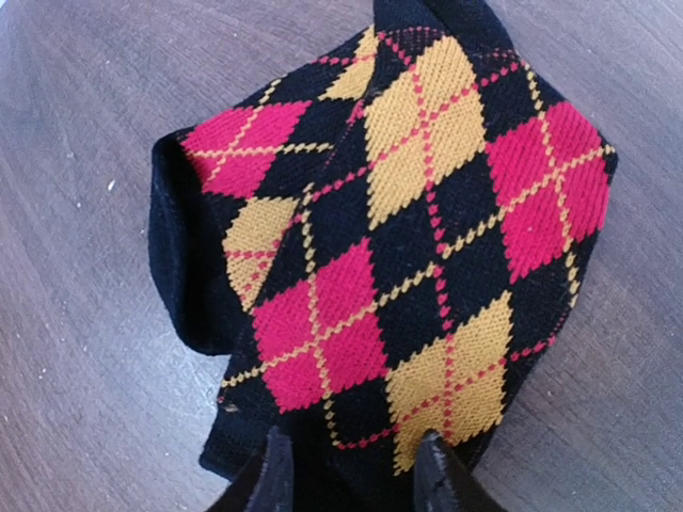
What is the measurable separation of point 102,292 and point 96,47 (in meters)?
0.134

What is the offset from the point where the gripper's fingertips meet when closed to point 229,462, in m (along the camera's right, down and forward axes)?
(-0.037, 0.009, 0.002)

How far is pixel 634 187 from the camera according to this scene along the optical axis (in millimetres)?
91

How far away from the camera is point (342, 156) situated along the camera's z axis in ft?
0.319

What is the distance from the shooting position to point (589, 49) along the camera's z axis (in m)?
0.098

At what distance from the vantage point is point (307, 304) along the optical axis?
0.306ft

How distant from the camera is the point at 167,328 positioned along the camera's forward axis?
0.112 metres

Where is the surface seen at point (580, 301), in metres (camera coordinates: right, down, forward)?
(0.069, 0.014, 0.091)

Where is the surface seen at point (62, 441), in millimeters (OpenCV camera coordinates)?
(-133, 88, 117)

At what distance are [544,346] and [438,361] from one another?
0.094ft

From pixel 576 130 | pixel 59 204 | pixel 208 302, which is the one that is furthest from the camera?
pixel 59 204

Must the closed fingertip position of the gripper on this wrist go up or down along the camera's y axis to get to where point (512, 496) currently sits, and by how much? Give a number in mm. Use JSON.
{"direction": "down", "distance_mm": 21}

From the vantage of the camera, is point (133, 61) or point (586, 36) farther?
point (133, 61)

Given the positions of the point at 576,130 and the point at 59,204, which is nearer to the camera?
the point at 576,130

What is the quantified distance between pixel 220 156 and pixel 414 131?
6.2 centimetres

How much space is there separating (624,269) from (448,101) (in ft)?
0.243

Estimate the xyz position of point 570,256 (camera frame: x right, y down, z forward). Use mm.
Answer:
(56, 1, 78)

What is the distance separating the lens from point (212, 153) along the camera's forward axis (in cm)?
11.0

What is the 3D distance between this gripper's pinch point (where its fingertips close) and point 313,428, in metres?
0.012

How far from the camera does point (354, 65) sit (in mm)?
106

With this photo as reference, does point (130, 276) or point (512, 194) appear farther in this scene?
point (130, 276)

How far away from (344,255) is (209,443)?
72mm

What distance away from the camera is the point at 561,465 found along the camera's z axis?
0.279 ft

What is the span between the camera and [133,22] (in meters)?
0.136

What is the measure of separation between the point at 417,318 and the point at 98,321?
0.119 m

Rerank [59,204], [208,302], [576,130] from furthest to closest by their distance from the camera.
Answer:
[59,204] > [208,302] > [576,130]

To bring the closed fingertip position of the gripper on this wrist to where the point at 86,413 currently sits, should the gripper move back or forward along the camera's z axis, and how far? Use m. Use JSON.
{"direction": "forward", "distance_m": 0.023}
